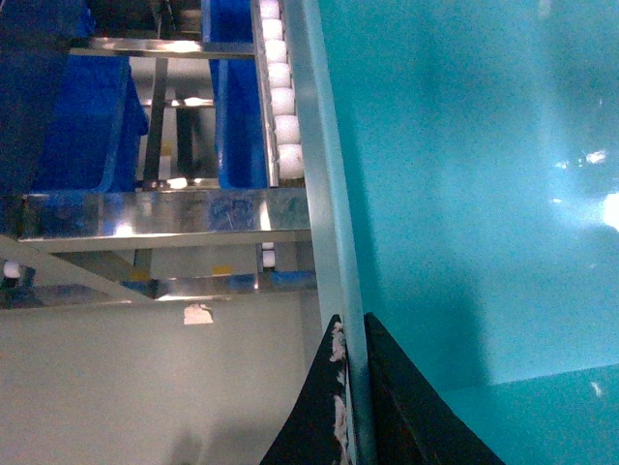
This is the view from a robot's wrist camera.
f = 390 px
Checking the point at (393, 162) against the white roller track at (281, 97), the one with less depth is the point at (393, 162).
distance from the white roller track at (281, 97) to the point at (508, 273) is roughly 0.260 m
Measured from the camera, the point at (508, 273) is 0.190 m away.
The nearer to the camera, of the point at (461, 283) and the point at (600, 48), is the point at (461, 283).
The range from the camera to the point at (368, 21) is 0.196 m.
